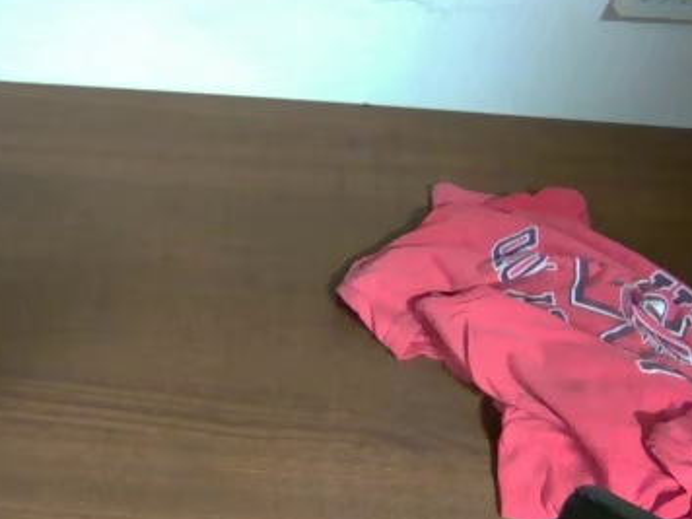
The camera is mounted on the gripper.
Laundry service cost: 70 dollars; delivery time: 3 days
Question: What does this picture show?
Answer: A crumpled pinkish-red shirt with dark, white-outlined lettering lies on a brown wood-grain surface.

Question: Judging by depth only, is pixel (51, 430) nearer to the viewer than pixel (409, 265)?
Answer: yes

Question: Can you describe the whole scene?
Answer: A brown wood-grain surface fills most of the view, with a rumpled pinkish-red garment printed with lettering on the right side. A pale, bluish-white area runs along the top, with part of a light-coloured object in the top right corner. A dark object, perhaps part of the gripper, pokes in at the bottom edge.

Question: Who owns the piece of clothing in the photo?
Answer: Can't tell from the photo.

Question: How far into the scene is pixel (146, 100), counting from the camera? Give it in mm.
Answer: I'd say 719 millimeters.

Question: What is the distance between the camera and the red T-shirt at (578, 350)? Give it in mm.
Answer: The red T-shirt at (578, 350) sits about 541 millimeters away.

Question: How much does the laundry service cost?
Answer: 70 dollars

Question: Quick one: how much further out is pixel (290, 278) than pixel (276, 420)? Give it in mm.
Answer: It's 89 millimeters deeper.

